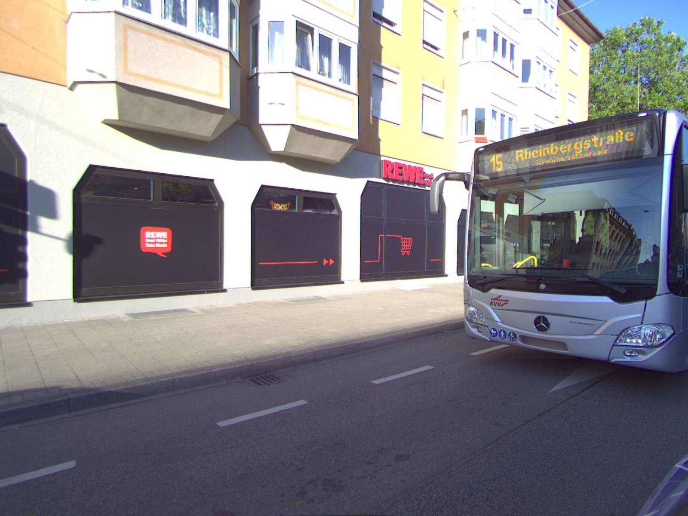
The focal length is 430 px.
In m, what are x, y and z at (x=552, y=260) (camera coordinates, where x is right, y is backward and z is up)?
(2.62, -5.36, -0.03)

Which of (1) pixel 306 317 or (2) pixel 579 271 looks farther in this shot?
(1) pixel 306 317

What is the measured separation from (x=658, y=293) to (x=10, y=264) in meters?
9.30

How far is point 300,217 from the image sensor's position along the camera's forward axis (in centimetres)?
1126

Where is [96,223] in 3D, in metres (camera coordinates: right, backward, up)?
(-4.69, -8.08, 0.63)

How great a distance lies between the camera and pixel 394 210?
1371cm

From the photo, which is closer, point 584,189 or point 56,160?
point 584,189

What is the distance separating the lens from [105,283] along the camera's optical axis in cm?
824

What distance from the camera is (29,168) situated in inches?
288

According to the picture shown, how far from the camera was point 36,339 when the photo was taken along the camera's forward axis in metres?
6.26

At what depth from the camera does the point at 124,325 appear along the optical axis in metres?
7.21

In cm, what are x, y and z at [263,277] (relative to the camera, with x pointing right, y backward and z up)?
(-199, -1054, -47)

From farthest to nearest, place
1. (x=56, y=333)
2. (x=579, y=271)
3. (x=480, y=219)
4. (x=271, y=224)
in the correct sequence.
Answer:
1. (x=271, y=224)
2. (x=56, y=333)
3. (x=480, y=219)
4. (x=579, y=271)

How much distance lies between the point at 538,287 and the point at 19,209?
27.0ft

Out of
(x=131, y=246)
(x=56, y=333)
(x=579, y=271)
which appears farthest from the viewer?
(x=131, y=246)

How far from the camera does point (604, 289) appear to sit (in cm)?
460

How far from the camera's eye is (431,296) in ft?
37.5

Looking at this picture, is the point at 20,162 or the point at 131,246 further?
the point at 131,246

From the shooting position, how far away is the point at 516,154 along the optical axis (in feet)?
18.4

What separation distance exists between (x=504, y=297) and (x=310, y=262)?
6.85 m

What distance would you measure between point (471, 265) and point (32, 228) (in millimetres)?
7312

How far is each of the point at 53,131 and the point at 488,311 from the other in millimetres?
7815

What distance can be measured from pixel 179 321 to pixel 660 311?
7112 mm
